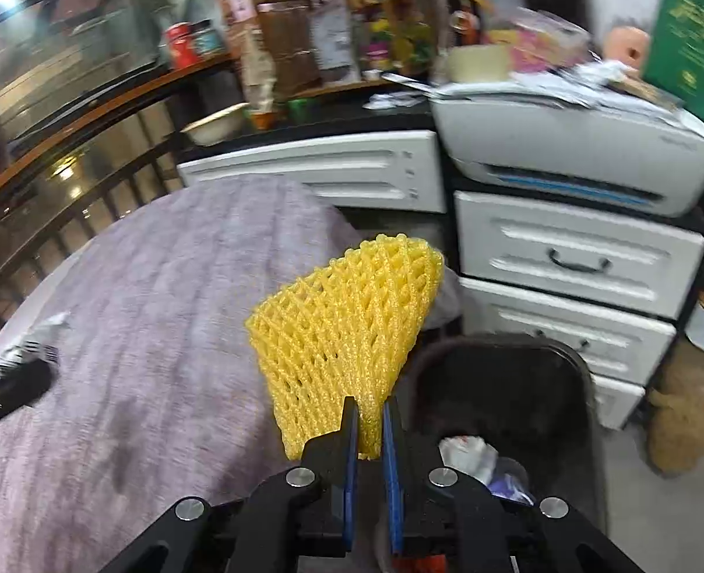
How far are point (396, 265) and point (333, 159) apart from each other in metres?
0.560

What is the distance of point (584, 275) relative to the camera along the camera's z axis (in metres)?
0.512

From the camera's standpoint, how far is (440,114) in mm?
468

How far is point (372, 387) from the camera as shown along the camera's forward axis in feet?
0.372

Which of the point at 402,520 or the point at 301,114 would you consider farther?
the point at 301,114

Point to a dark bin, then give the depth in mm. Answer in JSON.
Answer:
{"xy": [499, 387], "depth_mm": 428}

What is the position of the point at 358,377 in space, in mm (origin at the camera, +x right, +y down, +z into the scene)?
(2, 30, 116)

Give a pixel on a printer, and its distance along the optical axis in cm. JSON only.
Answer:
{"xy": [574, 136], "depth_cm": 36.2}

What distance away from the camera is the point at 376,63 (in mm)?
734

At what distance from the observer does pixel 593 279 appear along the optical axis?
504mm

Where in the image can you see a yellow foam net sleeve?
(353, 328)

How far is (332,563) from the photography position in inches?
10.07

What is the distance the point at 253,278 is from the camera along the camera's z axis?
0.307 meters

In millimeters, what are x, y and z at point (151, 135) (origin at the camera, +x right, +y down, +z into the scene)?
(-928, -715, 1373)

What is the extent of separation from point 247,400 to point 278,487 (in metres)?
0.140

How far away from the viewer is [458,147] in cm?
49.5

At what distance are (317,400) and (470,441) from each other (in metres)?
0.463

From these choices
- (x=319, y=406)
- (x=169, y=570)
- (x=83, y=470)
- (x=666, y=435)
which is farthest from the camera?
(x=666, y=435)

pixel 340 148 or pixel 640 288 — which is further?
pixel 340 148

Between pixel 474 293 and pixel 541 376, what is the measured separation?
291 millimetres
